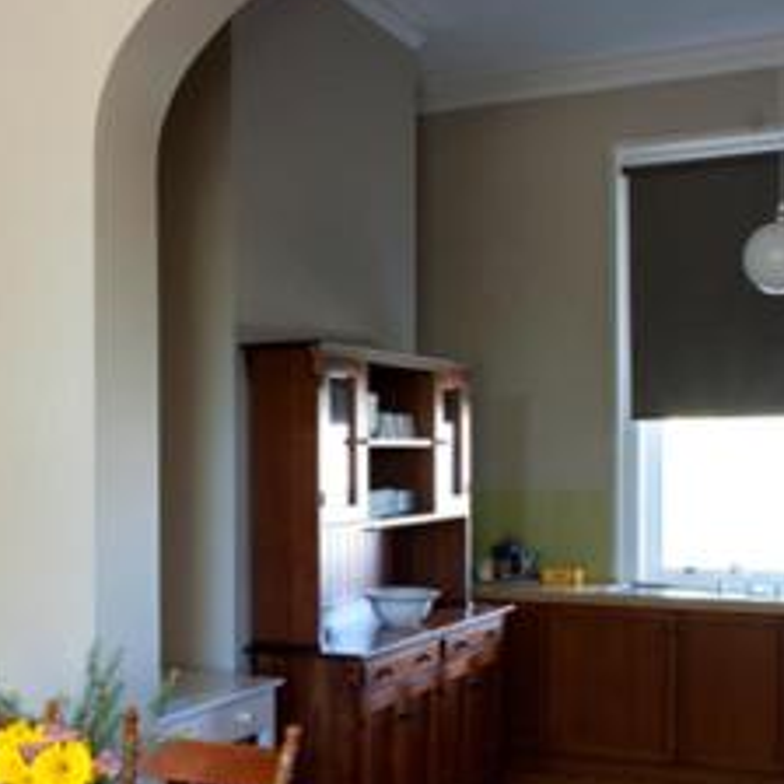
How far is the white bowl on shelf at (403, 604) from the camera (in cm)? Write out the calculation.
Opposite edges: (366, 596), (440, 596)
Physical span ≈ 27.0 cm
Span in pixels = 440 - 366 = 74 px
Focal length ≈ 1320 px
Distance from the camera = focal length × physical span / span in pixels = 1320 × 27.0 / 74 = 481.6 cm
